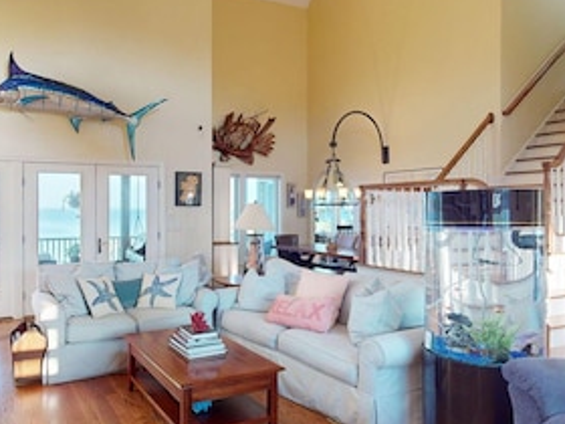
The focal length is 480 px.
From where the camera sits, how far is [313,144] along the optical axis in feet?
30.5

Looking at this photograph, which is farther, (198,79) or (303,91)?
(303,91)

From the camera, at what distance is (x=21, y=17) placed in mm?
5644

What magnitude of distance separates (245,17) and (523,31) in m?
4.45

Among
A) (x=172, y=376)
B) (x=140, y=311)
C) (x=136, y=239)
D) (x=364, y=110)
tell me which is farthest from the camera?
(x=364, y=110)

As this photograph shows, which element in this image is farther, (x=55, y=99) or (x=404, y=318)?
(x=55, y=99)

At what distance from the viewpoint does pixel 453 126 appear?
685 cm

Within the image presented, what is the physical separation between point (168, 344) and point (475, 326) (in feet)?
6.48

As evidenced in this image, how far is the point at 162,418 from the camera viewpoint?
315cm

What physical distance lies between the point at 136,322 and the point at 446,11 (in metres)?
5.70

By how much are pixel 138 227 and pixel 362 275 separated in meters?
3.66

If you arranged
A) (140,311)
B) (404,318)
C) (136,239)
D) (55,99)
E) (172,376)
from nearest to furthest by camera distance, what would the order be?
(172,376) → (404,318) → (140,311) → (55,99) → (136,239)

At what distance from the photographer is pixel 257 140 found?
28.2 ft

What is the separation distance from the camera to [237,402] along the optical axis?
3328 millimetres

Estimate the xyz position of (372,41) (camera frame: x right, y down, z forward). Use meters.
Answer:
(1.33, -2.72, 7.99)

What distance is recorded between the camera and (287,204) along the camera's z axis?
9156mm

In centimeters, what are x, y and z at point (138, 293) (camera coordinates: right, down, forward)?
(-139, 77, 440)

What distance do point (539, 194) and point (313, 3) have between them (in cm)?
757

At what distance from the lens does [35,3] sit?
18.8ft

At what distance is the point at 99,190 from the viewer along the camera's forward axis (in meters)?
6.30

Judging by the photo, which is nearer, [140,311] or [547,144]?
[140,311]

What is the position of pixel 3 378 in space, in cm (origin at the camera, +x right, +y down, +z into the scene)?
(-231, 137, 368)

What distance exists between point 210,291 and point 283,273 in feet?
2.23
